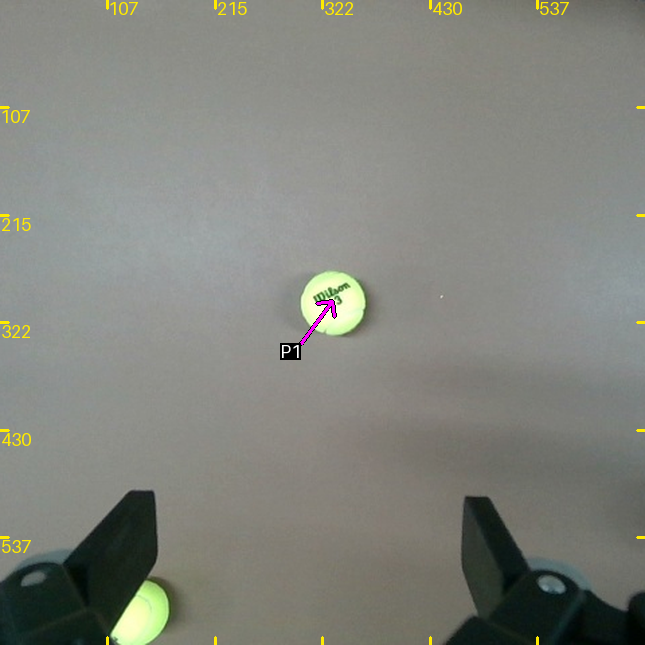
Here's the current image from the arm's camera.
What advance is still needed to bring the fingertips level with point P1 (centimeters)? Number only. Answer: 37.8
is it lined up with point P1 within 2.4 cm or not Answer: No.
